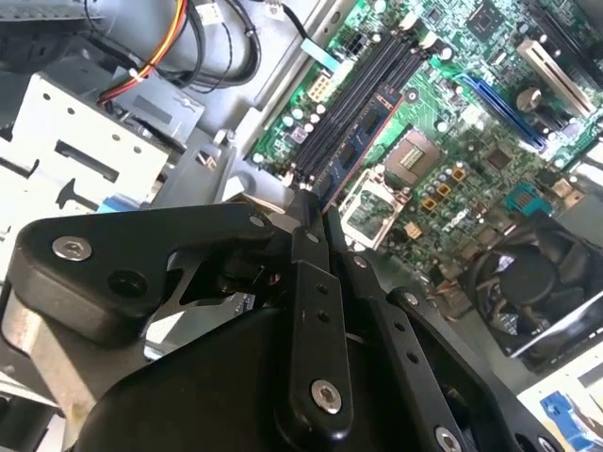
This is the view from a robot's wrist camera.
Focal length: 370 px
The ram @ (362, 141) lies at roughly 13.9cm from the camera.
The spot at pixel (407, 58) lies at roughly 28.5cm from the camera.
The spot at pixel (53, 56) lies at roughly 21.4cm from the camera.
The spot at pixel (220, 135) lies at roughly 30.7cm from the camera.
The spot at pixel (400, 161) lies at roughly 33.5cm from the camera.
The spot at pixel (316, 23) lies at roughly 28.7cm from the camera.
